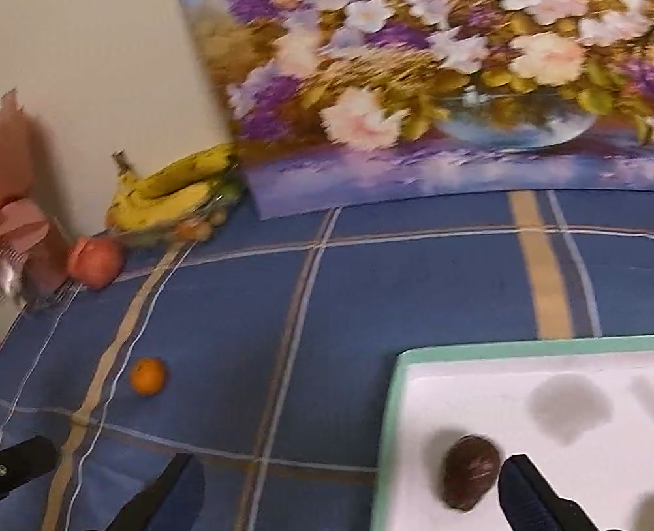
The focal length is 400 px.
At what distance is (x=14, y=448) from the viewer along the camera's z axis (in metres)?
0.133

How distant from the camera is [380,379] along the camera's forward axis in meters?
0.274

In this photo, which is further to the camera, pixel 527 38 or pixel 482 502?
pixel 527 38

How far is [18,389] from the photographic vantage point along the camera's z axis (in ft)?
1.429

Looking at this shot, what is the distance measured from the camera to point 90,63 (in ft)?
1.556

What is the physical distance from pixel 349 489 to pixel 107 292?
1.502ft

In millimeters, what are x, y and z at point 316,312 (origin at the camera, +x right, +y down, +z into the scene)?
(-9, 40, 343)

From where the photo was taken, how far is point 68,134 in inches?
21.76

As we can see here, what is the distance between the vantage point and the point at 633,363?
209mm

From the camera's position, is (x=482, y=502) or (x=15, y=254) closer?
(x=482, y=502)

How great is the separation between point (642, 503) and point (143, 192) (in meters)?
0.636

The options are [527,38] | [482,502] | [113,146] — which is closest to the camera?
[482,502]

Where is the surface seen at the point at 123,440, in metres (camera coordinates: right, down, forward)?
(-0.190, 0.150, 0.306)

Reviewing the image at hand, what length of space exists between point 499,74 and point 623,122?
0.139m

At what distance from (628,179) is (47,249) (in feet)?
2.587

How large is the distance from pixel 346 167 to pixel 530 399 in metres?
0.305

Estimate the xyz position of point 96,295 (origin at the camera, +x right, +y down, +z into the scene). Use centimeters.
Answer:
(-34.2, 2.9, 52.5)

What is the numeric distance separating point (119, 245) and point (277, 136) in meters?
0.293

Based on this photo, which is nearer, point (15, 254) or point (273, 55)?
point (273, 55)

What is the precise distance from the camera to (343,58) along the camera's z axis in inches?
14.64

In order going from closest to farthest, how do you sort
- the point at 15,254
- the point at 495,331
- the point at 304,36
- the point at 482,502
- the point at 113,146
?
the point at 482,502 → the point at 495,331 → the point at 304,36 → the point at 15,254 → the point at 113,146

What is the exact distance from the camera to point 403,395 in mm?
242

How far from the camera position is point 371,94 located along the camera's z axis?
0.385 meters
